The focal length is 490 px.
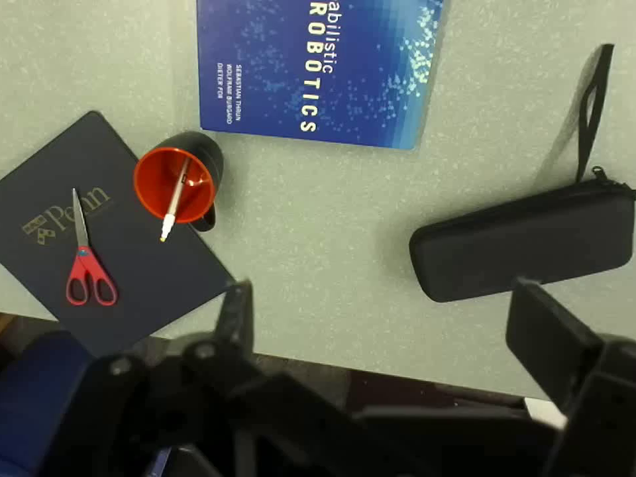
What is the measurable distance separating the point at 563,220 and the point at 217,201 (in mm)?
399

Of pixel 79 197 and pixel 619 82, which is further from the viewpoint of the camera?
pixel 79 197

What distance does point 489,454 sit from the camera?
0.287 ft

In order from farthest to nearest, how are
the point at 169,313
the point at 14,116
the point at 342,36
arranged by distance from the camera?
1. the point at 169,313
2. the point at 14,116
3. the point at 342,36

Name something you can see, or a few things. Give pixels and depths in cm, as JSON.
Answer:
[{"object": "gold Penn lettering", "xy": [97, 197], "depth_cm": 60.9}, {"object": "black case", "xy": [527, 241], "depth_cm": 55.3}, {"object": "strap", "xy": [586, 142], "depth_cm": 53.9}]

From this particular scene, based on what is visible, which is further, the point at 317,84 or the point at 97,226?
the point at 97,226

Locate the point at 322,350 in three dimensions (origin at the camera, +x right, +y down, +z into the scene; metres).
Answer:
(0.006, 0.168, 0.728)

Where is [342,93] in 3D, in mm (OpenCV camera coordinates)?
(25, -151, 507)

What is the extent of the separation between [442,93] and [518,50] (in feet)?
0.266

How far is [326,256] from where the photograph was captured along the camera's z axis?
2.116 ft

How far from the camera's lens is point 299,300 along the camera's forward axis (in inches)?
26.93

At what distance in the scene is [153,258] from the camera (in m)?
0.649

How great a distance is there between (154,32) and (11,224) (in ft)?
1.069

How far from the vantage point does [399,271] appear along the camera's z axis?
2.129ft

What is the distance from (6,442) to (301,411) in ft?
4.885

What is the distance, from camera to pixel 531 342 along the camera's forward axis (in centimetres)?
15.1

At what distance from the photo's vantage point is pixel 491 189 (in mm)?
584

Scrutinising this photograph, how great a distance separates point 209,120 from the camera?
20.83 inches
